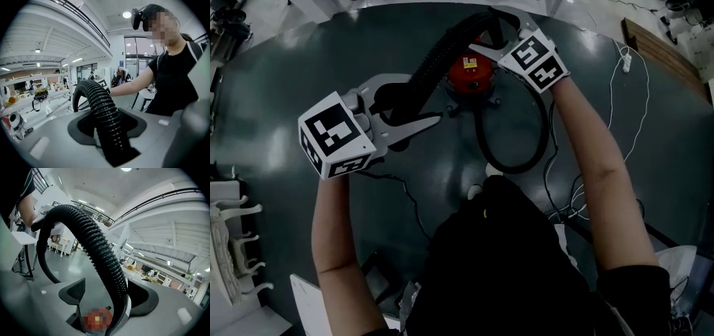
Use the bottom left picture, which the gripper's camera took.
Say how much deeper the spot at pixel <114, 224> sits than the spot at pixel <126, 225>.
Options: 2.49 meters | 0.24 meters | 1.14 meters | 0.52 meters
1.14 meters
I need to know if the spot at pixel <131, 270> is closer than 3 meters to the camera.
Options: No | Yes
Yes
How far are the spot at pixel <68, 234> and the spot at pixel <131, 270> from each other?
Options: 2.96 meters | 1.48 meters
2.96 meters
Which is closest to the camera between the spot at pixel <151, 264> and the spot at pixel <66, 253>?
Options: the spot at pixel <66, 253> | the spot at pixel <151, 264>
the spot at pixel <151, 264>
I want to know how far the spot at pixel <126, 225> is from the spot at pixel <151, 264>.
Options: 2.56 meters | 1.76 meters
1.76 meters
